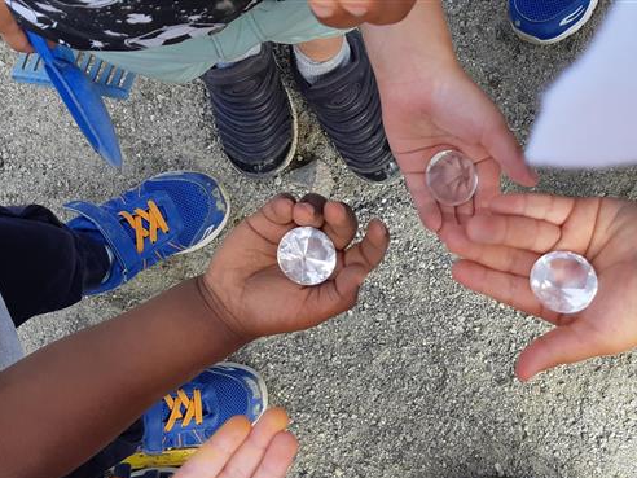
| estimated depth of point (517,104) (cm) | 88.7 |
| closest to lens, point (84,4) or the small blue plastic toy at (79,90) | point (84,4) |
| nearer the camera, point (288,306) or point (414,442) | point (288,306) |
